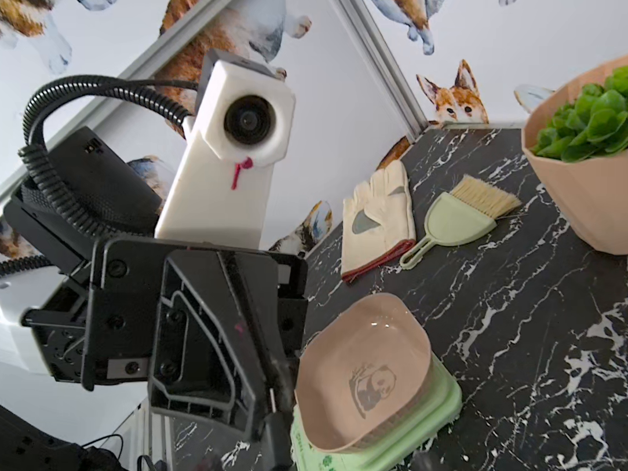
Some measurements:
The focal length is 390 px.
<question>Tell me how far into the scene the spot at pixel column 67, row 345 sits, measured from the camera.
[A] 243 millimetres [B] 29 millimetres [C] 120 millimetres [D] 59 millimetres</question>
<answer>[A]</answer>
<question>distance camera the spot at pixel column 442, row 262
[A] 503 millimetres [B] 1017 millimetres</question>
<answer>[A]</answer>
<question>Distance of the spot at pixel column 458, row 117 from the lens?
[A] 460 millimetres [B] 762 millimetres</question>
<answer>[B]</answer>
<question>Could you check if the spot at pixel column 273, row 153 is closer to the camera than 230 millimetres?
[A] No [B] Yes</question>
<answer>[B]</answer>
<question>From the camera, how far is the spot at pixel column 50, row 18?
[A] 614 millimetres [B] 1254 millimetres</question>
<answer>[A]</answer>
<question>What distance separates the spot at pixel column 254, row 387 from the camera?
[A] 64 millimetres [B] 107 millimetres [C] 38 millimetres [D] 179 millimetres</question>
<answer>[B]</answer>
<question>From the viewpoint of this shot, is the spot at pixel column 126, row 2 under 330 millimetres away?
[A] Yes [B] No</question>
<answer>[B]</answer>
<question>Find the real distance, not the image one, between the spot at pixel column 442, row 262 and the spot at pixel column 254, row 387.
[A] 72 millimetres [B] 240 millimetres [C] 131 millimetres [D] 437 millimetres</question>
<answer>[D]</answer>
